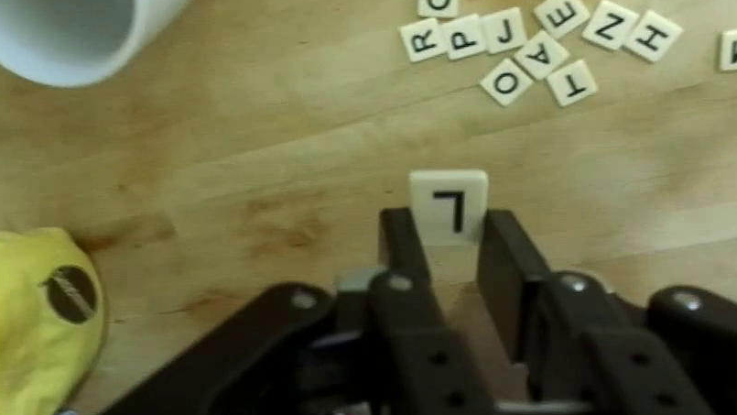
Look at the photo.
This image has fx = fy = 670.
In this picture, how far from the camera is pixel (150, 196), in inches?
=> Depth: 16.1 inches.
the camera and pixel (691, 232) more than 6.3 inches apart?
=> yep
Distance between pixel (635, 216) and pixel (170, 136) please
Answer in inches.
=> About 10.4 inches, straight-line.
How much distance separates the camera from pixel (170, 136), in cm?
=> That's 38.3 centimeters.
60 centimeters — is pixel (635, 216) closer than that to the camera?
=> yep
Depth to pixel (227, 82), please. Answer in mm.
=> Depth: 361 millimeters.
